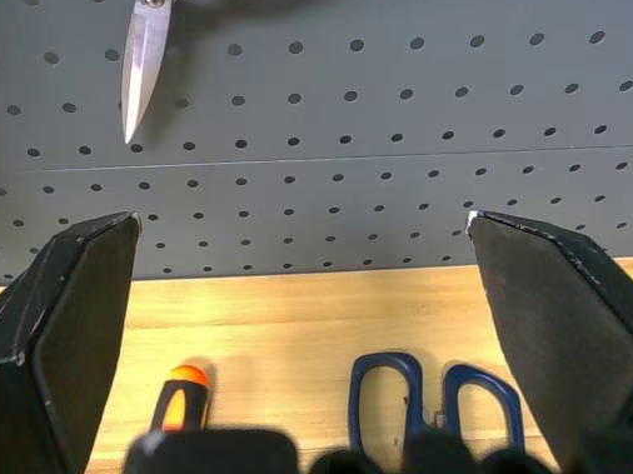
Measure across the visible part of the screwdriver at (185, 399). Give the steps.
Actual size ≈ 2.7 cm
Edge pixels: (159, 395), (209, 403)
Size in pixels = √((209 - 159)² + (403 - 395)²) = 51 px
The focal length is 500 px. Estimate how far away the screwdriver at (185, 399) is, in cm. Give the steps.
Depth = focal length · actual size / size in pixels = 500 · 2.7 / 51 = 26.5 cm
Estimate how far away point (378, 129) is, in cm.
24.1
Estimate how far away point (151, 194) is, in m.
0.273
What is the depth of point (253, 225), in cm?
29.5
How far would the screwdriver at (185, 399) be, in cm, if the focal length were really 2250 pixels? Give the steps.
Depth = focal length · actual size / size in pixels = 2250 · 2.7 / 51 = 119.1 cm
